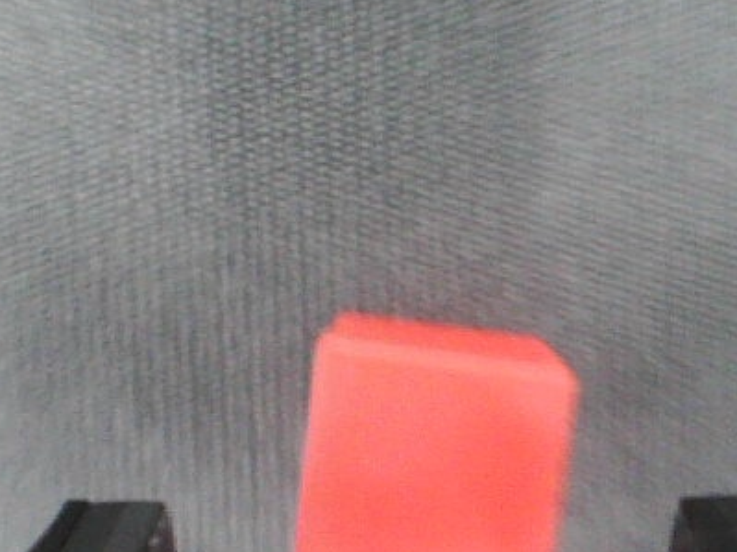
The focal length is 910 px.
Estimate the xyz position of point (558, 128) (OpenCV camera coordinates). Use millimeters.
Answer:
(32, -25, 152)

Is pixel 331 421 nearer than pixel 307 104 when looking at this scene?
Yes

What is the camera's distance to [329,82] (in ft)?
0.502

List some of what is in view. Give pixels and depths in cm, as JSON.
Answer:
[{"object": "magnetic block", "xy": [434, 469], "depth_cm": 12.0}]

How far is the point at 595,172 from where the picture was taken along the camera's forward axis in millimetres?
152

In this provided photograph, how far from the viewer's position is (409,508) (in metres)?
0.121

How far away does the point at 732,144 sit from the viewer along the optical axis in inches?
5.94

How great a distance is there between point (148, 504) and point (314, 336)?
0.051 m

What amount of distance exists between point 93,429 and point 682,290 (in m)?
0.103

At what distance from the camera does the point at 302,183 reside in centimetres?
15.4

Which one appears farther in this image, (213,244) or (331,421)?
(213,244)

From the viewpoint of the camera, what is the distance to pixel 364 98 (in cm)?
15.3

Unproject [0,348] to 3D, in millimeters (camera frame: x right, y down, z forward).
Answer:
(-62, 12, 158)

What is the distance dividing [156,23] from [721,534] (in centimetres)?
11.6

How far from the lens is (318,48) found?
15.3 centimetres

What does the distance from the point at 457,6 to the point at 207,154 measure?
0.048m

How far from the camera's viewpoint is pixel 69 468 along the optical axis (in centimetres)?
15.8
